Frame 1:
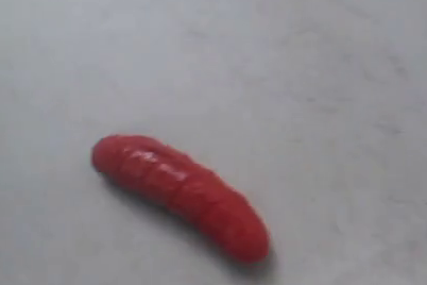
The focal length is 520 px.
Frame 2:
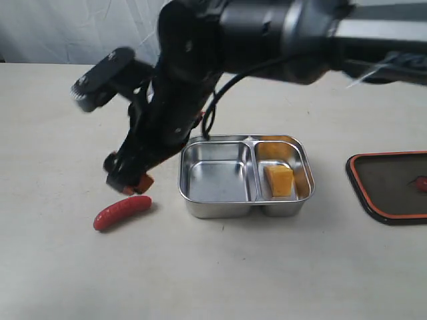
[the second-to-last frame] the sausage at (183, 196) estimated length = 0.09 m.
